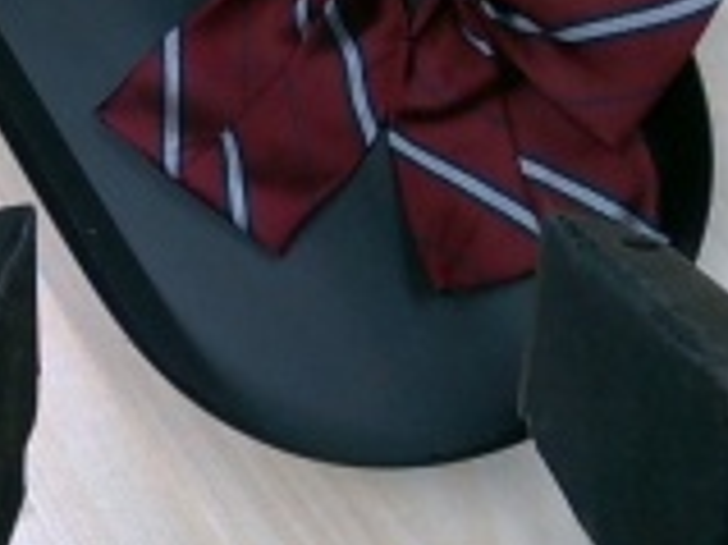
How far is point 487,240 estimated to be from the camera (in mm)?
261

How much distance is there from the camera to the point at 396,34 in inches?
10.16

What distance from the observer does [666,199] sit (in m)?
0.27

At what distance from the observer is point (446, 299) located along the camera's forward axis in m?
0.26

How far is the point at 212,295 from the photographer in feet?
0.85

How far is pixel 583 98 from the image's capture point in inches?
9.74

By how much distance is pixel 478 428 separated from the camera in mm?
258

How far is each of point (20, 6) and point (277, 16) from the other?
0.07 metres

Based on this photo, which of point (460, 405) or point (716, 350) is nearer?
point (716, 350)

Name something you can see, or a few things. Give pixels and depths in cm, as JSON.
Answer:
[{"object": "bow", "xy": [432, 75], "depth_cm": 25.8}]

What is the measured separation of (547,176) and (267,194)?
71 mm

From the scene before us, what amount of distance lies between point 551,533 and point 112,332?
12.0 cm

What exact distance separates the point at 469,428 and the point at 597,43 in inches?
3.83

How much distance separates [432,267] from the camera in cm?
25.9

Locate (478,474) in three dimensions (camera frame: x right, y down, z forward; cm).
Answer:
(2.7, 4.9, 25.8)

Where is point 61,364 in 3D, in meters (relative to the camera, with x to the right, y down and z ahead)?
(-0.079, 0.024, 0.253)

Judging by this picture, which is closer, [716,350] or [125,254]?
[716,350]
